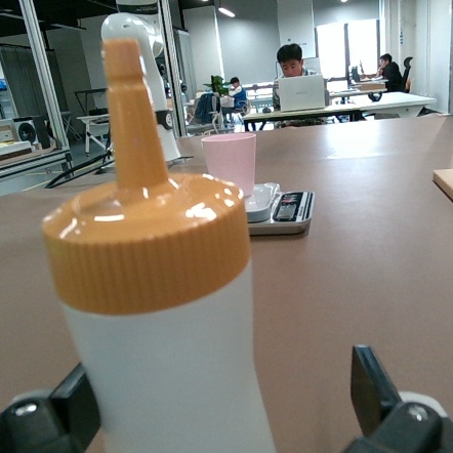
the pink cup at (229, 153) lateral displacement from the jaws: left by 3 cm
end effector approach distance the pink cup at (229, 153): 37 cm
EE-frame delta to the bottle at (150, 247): left by 1 cm, up by 6 cm, back by 7 cm
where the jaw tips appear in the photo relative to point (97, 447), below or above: above
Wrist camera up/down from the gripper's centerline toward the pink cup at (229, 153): up
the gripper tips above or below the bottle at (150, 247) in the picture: below
